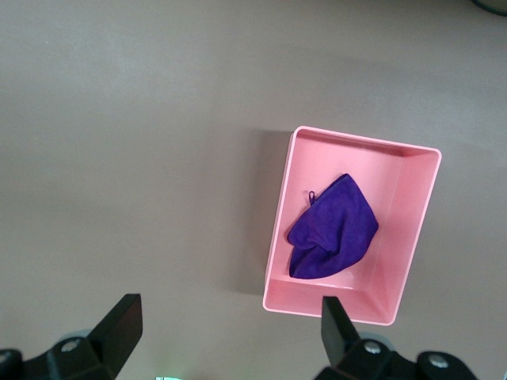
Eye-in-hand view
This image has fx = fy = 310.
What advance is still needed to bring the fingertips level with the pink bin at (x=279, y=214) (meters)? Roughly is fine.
0.35 meters.
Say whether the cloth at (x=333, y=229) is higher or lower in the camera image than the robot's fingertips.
Higher.
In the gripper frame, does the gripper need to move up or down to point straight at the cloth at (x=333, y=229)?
Down.
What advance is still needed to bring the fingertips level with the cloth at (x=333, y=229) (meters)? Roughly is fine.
0.41 meters.
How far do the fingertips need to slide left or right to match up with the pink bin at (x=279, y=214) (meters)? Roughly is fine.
0.05 meters right.
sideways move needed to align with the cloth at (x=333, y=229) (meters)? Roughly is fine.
0.16 meters right.
